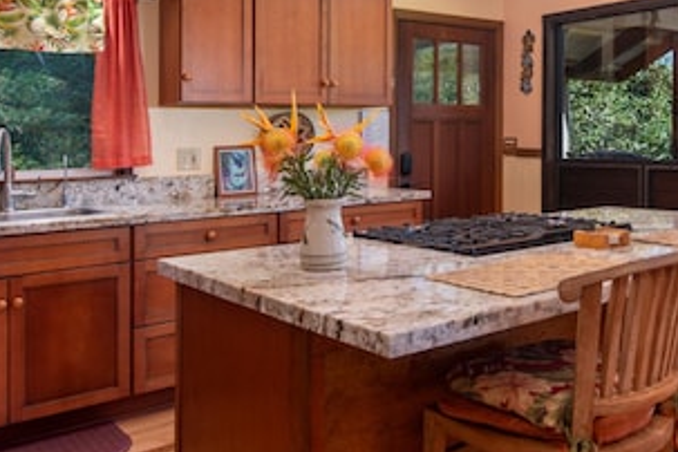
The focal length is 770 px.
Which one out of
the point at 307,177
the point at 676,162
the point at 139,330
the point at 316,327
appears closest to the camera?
the point at 316,327

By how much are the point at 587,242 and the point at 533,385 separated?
68 cm

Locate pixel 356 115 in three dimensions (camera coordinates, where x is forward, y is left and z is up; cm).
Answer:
(488, -12, 71)

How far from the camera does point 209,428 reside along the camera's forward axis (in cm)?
205

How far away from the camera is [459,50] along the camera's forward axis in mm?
5382

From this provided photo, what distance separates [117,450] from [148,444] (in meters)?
0.12

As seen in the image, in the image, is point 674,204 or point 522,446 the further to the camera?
point 674,204

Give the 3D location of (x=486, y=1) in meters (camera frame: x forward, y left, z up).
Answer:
(5.41, -1.08, 1.65)

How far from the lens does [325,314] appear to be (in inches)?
60.5

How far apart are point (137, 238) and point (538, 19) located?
129 inches

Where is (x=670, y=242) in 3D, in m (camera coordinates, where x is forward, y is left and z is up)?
(2.29, -1.04, -0.06)

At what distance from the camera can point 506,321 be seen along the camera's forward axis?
154cm

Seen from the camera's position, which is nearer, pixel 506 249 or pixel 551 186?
pixel 506 249

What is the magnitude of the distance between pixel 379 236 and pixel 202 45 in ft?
6.24

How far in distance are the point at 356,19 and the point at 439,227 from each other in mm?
2205

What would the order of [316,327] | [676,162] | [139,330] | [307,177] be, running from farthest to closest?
[676,162]
[139,330]
[307,177]
[316,327]

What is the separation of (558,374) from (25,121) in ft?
10.0

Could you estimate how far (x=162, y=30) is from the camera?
411 cm

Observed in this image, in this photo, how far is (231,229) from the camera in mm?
3745

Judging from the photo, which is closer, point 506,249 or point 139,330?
point 506,249

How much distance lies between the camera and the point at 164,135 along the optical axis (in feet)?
13.8

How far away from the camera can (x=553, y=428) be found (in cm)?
154

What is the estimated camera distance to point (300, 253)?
210 centimetres
